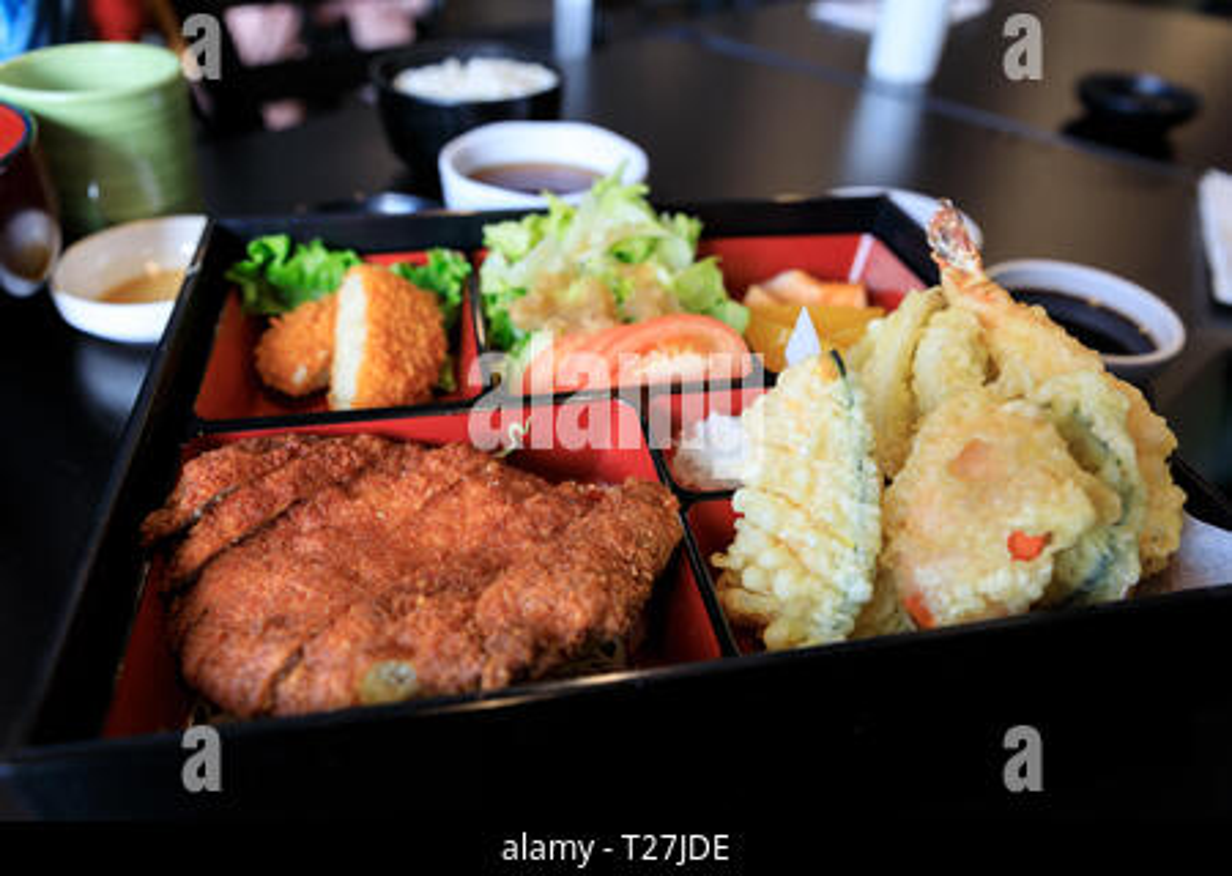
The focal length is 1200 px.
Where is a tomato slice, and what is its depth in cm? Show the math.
Pixel: (677, 349)
Edge pixels: (603, 351), (746, 349)
Apparent size = sqrt((746 - 603)^2 + (351 - 349)^2) = 143 px
Physical size ≈ 5.5 cm
Depth = focal length * physical size / apparent size = 1200 * 5.5 / 143 = 46.2 cm
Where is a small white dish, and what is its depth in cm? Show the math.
Pixel: (532, 151)
Edge pixels: (442, 171), (639, 146)
Apparent size = sqrt((639 - 442)^2 + (171 - 146)^2) = 199 px
Physical size ≈ 9.6 cm
Depth = focal length * physical size / apparent size = 1200 * 9.6 / 199 = 57.9 cm
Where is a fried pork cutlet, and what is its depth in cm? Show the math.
Pixel: (409, 581)
Edge pixels: (173, 614), (677, 537)
Apparent size = sqrt((677 - 173)^2 + (614 - 537)^2) = 510 px
Physical size ≈ 15.0 cm
Depth = focal length * physical size / apparent size = 1200 * 15.0 / 510 = 35.3 cm
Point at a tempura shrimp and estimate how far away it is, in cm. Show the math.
Pixel: (1049, 359)
Edge pixels: (929, 225), (1178, 546)
Apparent size = sqrt((1178 - 929)^2 + (546 - 225)^2) = 406 px
Physical size ≈ 13.1 cm
Depth = focal length * physical size / apparent size = 1200 * 13.1 / 406 = 38.7 cm
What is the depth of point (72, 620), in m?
0.319
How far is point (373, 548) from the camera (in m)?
0.367
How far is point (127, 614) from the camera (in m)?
0.344
